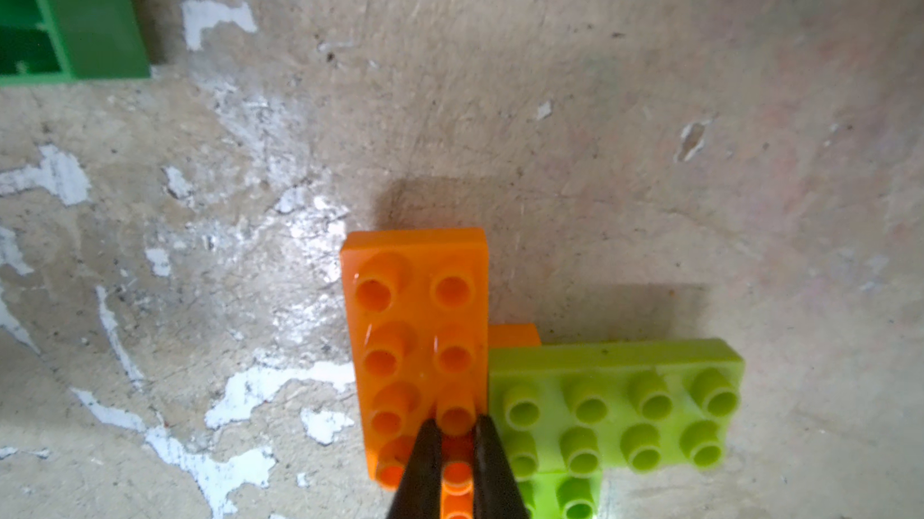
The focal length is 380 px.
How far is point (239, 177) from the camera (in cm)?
9.2
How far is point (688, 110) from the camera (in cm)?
9.1
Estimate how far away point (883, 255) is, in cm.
10.6
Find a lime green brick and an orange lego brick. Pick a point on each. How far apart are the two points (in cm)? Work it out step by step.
Lime green brick: at (636, 406), depth ≈ 9.2 cm
Orange lego brick: at (416, 275), depth ≈ 8.3 cm
Offset in the image plane ≈ 6.1 cm
Depth offset = 9.2 - 8.3 = 0.9 cm
Straight-line distance = √(offset in the image plane² + depth offset²) = √(6.1² + 0.9²) = 6.2 cm
